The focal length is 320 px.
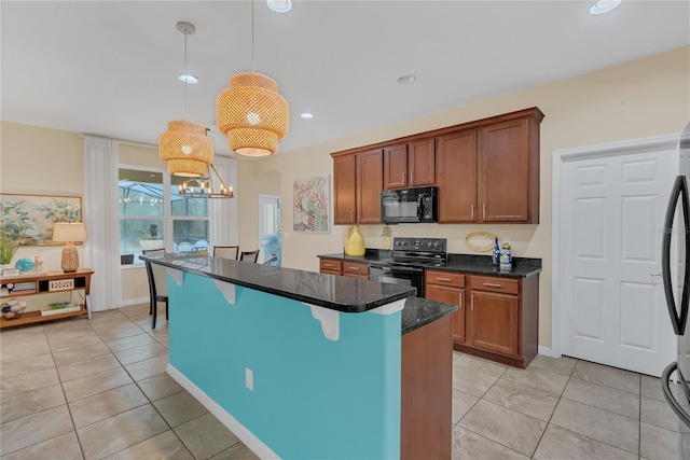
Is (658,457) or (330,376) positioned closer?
(330,376)

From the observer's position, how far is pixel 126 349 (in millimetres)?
3449

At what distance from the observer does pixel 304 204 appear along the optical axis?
223 inches

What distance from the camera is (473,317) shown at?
125 inches

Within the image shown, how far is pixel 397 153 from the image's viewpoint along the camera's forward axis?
4.05 meters

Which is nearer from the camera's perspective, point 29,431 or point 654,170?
point 29,431

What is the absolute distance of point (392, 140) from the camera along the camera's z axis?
4035 mm

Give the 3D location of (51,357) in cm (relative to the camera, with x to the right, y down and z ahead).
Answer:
(-300, 130, 328)

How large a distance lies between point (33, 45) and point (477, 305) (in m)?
4.37

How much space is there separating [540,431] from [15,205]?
637 centimetres

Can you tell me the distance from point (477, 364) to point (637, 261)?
1677 mm

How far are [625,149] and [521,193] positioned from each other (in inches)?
35.0

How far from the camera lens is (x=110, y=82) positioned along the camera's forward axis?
10.3 ft

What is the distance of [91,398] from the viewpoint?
250 cm

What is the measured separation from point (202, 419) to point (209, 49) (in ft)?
9.06

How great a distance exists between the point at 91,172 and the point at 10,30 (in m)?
2.97

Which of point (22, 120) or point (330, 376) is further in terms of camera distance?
point (22, 120)

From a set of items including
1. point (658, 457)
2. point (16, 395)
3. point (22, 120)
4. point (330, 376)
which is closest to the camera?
point (330, 376)

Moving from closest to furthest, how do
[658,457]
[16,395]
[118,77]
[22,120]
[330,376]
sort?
[330,376], [658,457], [16,395], [118,77], [22,120]

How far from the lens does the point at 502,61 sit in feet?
9.10

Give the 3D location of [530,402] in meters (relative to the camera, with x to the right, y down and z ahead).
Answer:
(1.40, 1.29, 2.41)

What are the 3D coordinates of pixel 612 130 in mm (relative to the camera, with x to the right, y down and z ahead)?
(2389, -884, 2865)

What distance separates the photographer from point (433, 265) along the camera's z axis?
357 centimetres
